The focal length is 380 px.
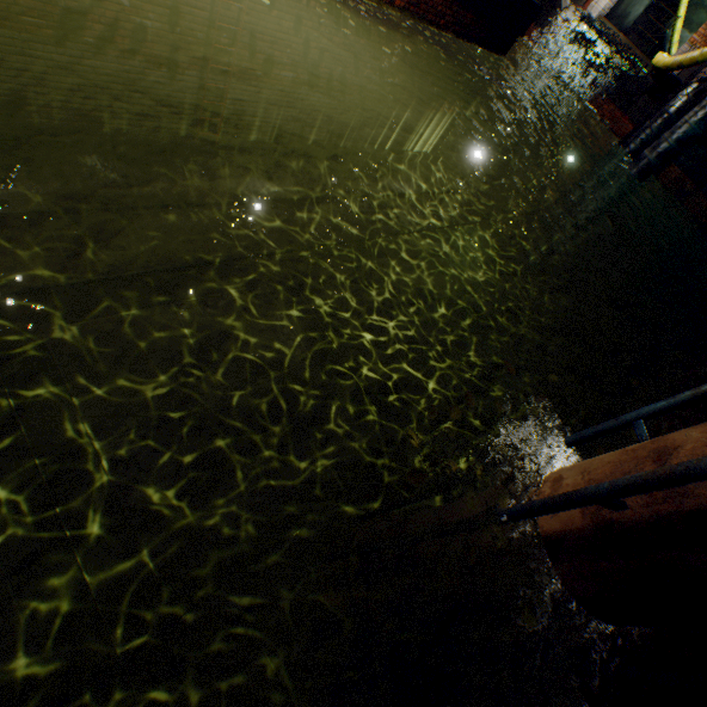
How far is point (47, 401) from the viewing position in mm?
5046

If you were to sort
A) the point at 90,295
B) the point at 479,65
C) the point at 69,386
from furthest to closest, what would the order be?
the point at 479,65 → the point at 90,295 → the point at 69,386

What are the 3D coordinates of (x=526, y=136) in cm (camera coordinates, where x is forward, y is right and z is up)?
(1555, 692, 866)

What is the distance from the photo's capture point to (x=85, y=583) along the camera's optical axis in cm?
431

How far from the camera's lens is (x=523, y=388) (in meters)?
10.0

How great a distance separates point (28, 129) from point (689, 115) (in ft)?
47.8

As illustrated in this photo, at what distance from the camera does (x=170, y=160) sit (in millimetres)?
7423

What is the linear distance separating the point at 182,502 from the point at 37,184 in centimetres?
545

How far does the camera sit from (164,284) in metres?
6.76

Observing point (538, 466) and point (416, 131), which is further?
point (416, 131)

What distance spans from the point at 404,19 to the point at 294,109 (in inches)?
113

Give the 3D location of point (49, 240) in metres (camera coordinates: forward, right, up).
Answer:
(5.99, -4.75, 1.76)

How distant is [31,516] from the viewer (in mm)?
4393

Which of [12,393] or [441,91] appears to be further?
[441,91]

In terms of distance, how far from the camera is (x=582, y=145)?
14.2 metres

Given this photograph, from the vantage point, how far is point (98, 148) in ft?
21.8

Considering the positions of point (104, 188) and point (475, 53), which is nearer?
point (104, 188)

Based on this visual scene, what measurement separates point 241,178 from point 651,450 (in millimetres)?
8628

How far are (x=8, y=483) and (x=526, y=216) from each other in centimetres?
1707

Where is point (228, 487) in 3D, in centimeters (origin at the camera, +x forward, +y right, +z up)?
(570, -188, -203)

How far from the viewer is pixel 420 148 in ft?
40.8

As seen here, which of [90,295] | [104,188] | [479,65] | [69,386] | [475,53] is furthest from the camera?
[479,65]

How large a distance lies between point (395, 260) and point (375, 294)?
5.24ft
